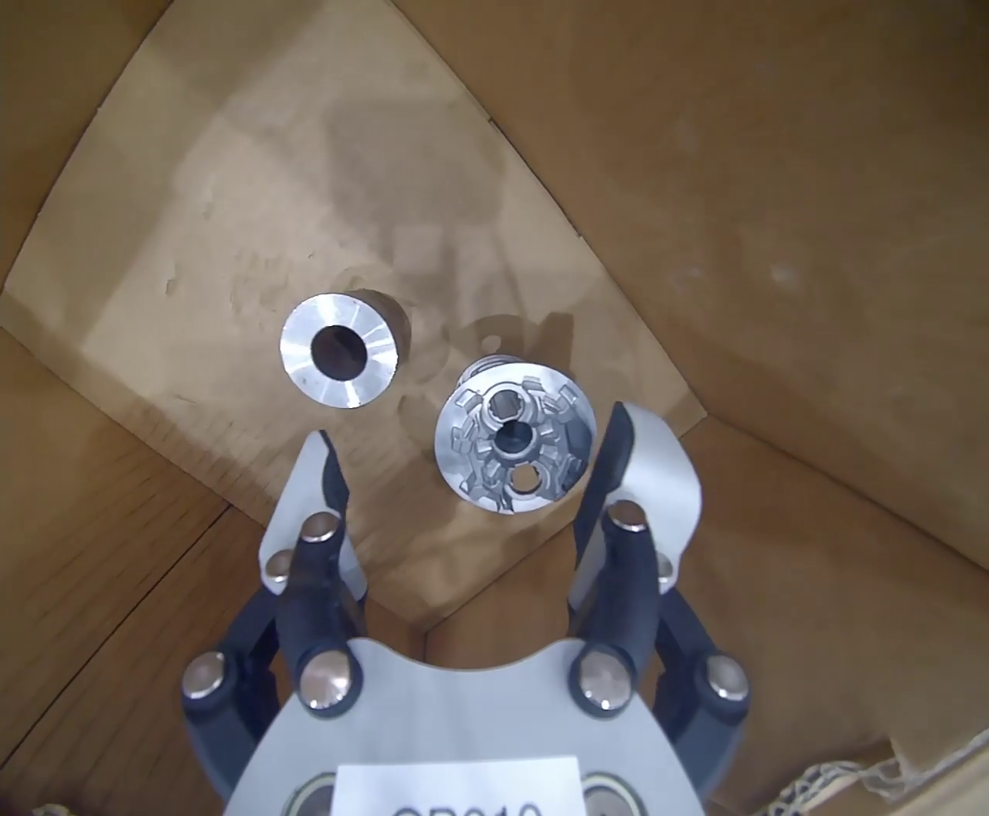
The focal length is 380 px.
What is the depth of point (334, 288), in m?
0.163
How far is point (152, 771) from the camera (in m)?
0.105
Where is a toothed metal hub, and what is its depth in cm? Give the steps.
Pixel: (516, 429)
Endpoints: (492, 511), (536, 364)
Size in pixels = √((536 - 492)² + (511 - 364)²) = 153 px
True size ≈ 5.5 cm
Distance = focal length · true size / size in pixels = 380 · 5.5 / 153 = 13.7 cm
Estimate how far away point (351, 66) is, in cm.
13.4
